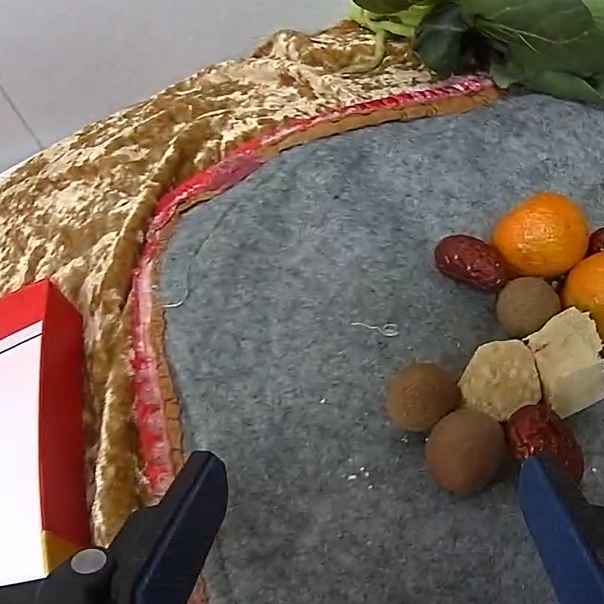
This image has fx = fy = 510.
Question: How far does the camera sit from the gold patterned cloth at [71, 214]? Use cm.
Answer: Roughly 24.5 cm.

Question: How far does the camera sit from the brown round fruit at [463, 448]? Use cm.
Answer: Roughly 13.8 cm.

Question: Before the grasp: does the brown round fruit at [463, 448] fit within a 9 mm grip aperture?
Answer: No.

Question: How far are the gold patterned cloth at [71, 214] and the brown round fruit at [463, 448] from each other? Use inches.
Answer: Roughly 9.6 in.

